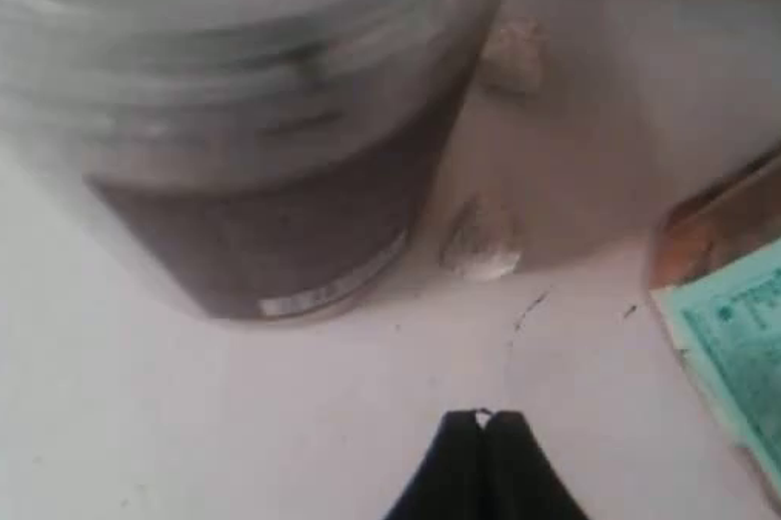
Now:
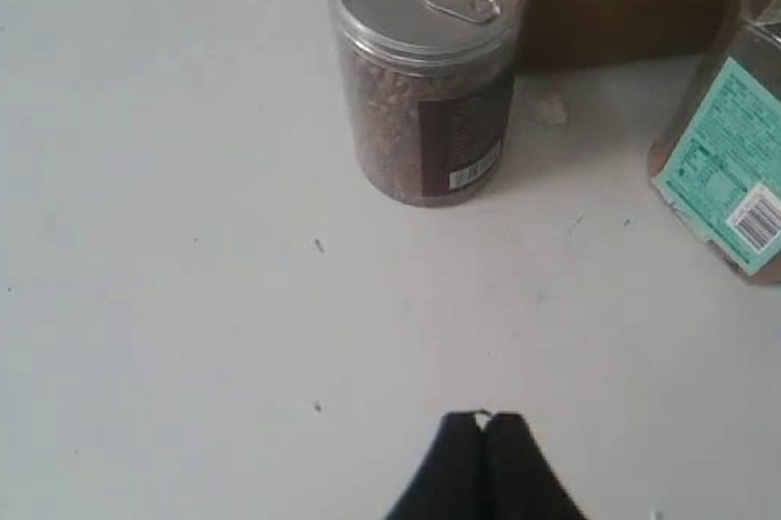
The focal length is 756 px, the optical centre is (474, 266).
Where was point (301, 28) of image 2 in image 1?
out of view
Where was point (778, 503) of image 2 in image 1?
out of view
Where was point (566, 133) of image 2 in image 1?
[532, 118]
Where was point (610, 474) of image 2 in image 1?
out of view
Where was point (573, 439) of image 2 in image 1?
out of view
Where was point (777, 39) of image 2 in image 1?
out of view
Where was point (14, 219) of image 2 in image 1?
out of view
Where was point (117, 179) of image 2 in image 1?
out of view
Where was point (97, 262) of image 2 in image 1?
out of view
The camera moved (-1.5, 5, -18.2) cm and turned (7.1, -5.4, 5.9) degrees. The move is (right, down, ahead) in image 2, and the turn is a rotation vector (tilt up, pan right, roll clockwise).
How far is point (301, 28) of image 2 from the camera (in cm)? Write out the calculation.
Match in image 1: out of view, so can't triangulate
Depth by eye ≈ 39.0 cm
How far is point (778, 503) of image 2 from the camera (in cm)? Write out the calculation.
Match in image 1: out of view, so can't triangulate
Depth by eye ≈ 30.4 cm
